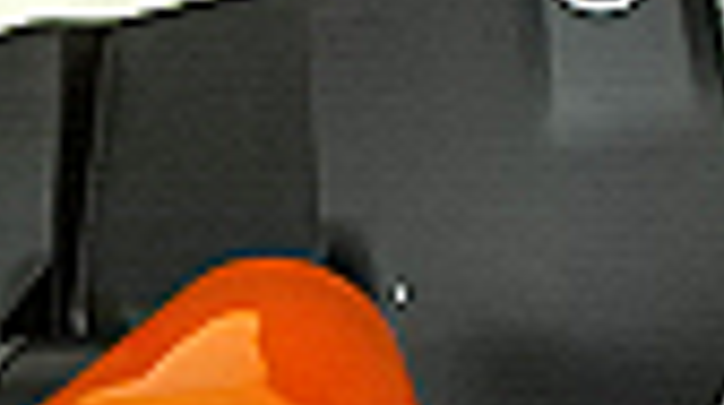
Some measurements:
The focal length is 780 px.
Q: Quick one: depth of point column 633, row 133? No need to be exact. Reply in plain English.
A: Relative to the camera, point column 633, row 133 sits at a depth of 416 mm.
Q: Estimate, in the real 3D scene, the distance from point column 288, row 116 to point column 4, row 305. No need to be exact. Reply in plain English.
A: Measured in 3D, the distance from point column 288, row 116 to point column 4, row 305 is 234 mm.
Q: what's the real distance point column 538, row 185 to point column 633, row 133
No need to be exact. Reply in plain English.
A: distance from point column 538, row 185 to point column 633, row 133 is roughly 54 mm
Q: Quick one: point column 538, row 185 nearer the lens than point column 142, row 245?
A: Yep
